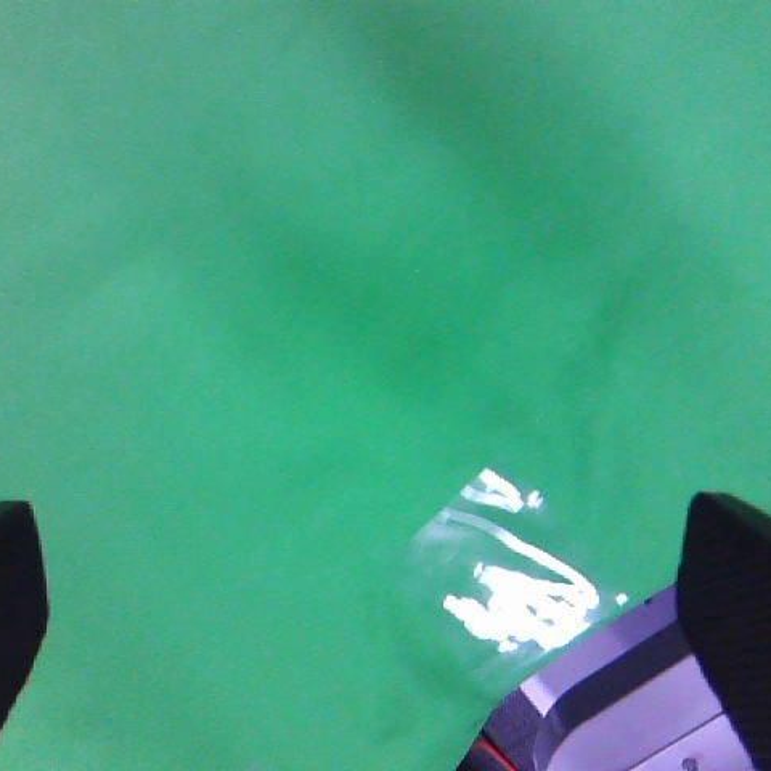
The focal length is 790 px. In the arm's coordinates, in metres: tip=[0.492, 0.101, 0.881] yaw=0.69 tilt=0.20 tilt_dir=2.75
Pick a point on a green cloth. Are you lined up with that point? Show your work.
Green cloth: pixel (225, 277)
Going straight down, the gripper lands at: (401, 350)
Offset right in the picture ≈ -0.065 m
Offset up in the picture ≈ 0.025 m
Picture right, in the arm's axes = (cos(yaw), sin(yaw)) = (cos(0.69), sin(0.69)) = (0.771, 0.637)
Picture up, in the arm's axes = (-sin(yaw), cos(yaw)) = (-0.637, 0.771)
Move = offset right × picture right + offset up × picture up = -0.065 × (0.771, 0.637) + 0.025 × (-0.637, 0.771) = (-0.066, -0.022) m
Goal = tip + move = (0.492, 0.101) + (-0.066, -0.022) = (0.426, 0.079) m
Distance to move = √((-0.066)² + (-0.022)²) = 0.070 m
Lined up (within 0.02 m)? 0.070 ≥ 0.02, so no
